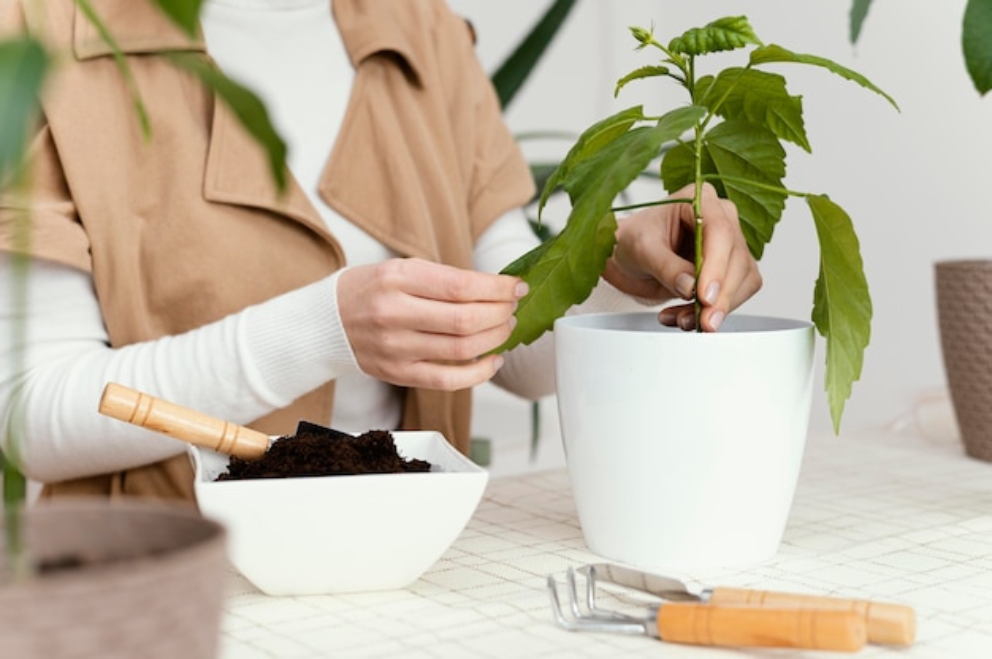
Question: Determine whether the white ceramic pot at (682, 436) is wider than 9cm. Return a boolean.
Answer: True

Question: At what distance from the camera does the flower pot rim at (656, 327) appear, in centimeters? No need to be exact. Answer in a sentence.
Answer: The flower pot rim at (656, 327) appears at a camera distance of 138cm.

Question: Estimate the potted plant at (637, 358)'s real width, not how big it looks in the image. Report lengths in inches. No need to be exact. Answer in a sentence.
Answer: The breadth of the potted plant at (637, 358) is about 9in.

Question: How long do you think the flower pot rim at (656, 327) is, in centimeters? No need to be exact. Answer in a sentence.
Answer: The maximum extent of the flower pot rim at (656, 327) is roughly 19cm.

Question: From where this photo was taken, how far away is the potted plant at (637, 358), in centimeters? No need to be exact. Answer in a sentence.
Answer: The potted plant at (637, 358) is at a depth of 122cm.

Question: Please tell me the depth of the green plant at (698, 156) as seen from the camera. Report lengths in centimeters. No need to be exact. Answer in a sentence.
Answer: The range from the camera to the green plant at (698, 156) is 127cm.

